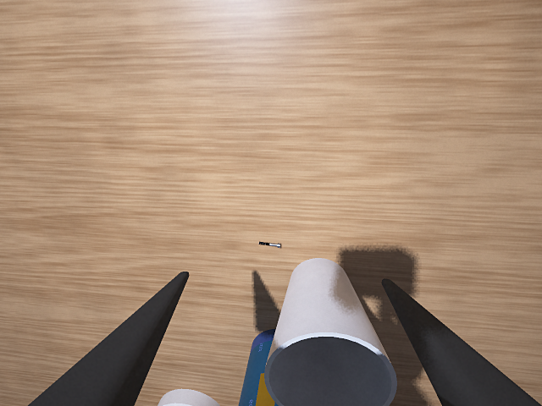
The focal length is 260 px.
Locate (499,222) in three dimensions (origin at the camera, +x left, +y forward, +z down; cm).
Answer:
(-18.7, 21.0, 1.6)

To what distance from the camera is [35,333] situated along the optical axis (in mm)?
319

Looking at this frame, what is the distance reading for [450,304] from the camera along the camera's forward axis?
0.24 m

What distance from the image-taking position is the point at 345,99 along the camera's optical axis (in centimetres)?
19.3

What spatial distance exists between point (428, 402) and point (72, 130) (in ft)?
1.48

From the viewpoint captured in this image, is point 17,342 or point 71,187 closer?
point 71,187

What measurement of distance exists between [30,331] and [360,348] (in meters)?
0.39

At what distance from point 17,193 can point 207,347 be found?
0.25 metres

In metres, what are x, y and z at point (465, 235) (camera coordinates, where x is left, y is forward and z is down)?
(-0.164, 0.216, 0.028)

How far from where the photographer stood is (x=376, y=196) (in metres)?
0.21

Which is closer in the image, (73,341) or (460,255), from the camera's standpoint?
(460,255)

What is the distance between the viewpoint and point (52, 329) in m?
0.31

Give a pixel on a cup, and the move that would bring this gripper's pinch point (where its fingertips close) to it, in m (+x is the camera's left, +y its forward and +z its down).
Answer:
(326, 358), offset (-0.036, 0.060, 0.082)

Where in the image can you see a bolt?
(270, 244)

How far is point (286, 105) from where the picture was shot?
0.20m

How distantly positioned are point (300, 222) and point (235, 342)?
163mm

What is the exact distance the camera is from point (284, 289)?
0.837 feet

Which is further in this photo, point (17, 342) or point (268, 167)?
point (17, 342)

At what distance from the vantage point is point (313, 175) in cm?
21.5
